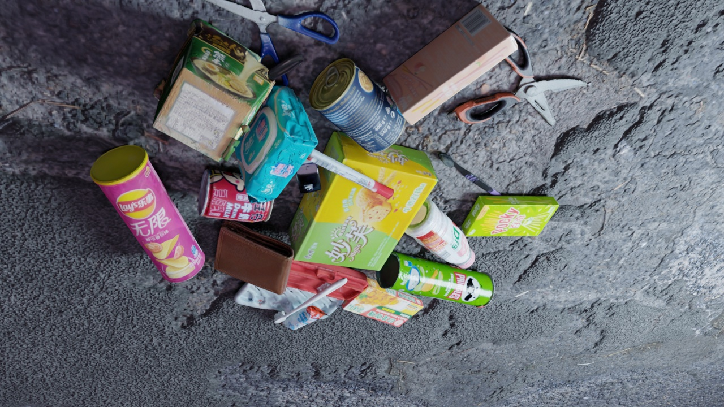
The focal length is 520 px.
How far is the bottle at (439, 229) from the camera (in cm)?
90.0
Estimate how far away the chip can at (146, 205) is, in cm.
71.8
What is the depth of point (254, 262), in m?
0.796
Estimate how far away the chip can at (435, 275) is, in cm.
97.7
